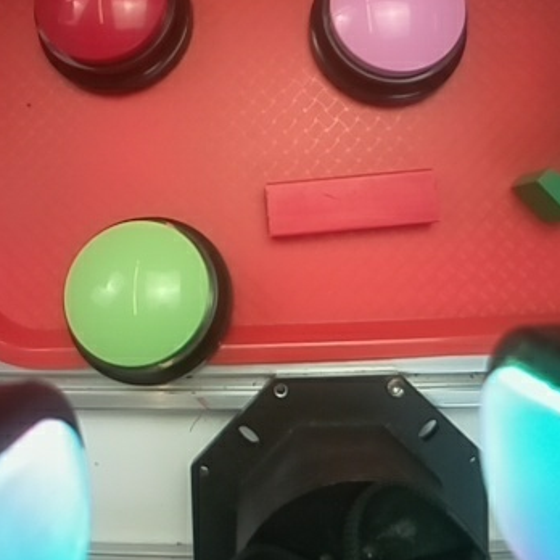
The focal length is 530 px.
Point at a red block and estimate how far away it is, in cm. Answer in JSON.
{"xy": [350, 203], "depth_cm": 28.5}
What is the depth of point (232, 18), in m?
0.303
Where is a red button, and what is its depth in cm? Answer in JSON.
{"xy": [110, 7], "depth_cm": 26.9}
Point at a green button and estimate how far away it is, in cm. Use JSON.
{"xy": [139, 296], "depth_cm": 24.1}
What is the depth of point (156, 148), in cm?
29.6
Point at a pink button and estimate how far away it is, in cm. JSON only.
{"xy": [393, 15], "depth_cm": 26.8}
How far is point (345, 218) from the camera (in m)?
0.285
